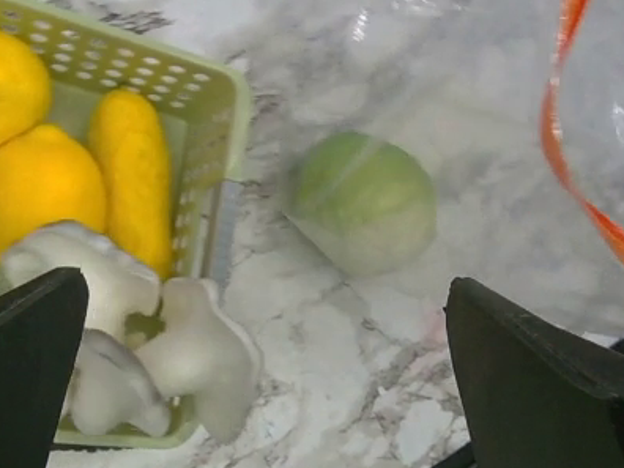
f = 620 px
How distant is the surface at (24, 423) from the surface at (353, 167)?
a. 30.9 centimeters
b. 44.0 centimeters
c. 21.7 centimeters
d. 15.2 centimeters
a

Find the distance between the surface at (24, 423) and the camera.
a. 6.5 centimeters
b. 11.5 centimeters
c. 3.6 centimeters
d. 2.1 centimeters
b

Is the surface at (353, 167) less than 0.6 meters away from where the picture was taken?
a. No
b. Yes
b

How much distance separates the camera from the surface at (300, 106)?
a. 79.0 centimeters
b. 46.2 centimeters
b

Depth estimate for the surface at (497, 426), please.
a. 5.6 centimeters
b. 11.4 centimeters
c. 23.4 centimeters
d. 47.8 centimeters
b

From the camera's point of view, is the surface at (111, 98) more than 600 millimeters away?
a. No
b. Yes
a

